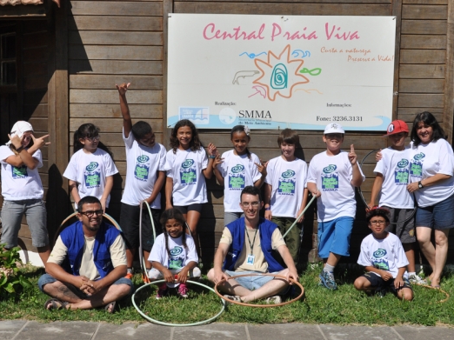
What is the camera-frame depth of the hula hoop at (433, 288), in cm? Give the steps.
Edges: (417, 283), (443, 302)
Real size across the line of sight ≈ 33.1 cm
Size in pixels = √((443 - 417)² + (302 - 283)²) = 32 px
Focal length ≈ 600 px
Depth = focal length · real size / size in pixels = 600 · 33.1 / 32 = 620.6 cm
